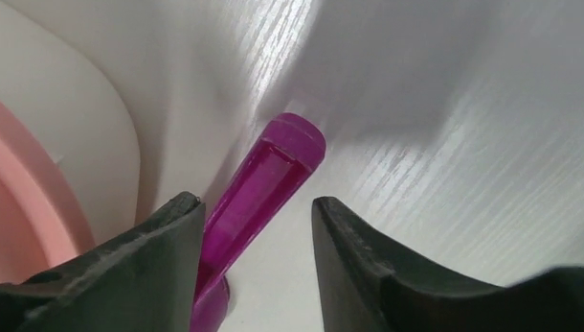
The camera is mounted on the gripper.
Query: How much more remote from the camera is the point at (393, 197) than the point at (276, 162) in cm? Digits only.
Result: 2.4
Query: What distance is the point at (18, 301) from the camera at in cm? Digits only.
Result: 3.9
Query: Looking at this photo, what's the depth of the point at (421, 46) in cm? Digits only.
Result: 14.5
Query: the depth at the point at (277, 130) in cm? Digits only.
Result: 15.5
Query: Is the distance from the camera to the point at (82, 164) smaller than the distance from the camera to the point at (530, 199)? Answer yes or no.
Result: Yes.
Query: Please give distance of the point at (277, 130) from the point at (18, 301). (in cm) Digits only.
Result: 12.1
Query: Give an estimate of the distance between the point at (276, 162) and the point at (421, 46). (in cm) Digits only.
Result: 6.5
